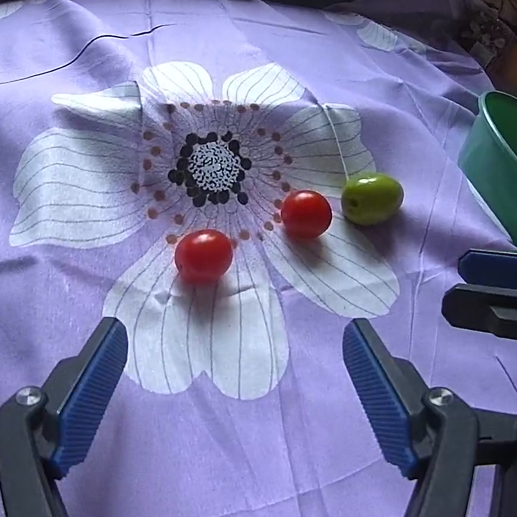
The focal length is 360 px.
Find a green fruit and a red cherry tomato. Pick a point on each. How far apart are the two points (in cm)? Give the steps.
Green fruit: pixel (372, 197), depth ≈ 20.6 cm
Red cherry tomato: pixel (203, 252), depth ≈ 16.5 cm
Offset in the image plane ≈ 10.0 cm
Depth offset = 20.6 − 16.5 = 4.1 cm
Distance = √(offset in the image plane² + depth offset²) = √(10.0² + 4.1²) = 10.8 cm
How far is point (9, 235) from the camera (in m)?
0.144
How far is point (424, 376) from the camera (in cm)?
16.3
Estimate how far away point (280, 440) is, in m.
0.133
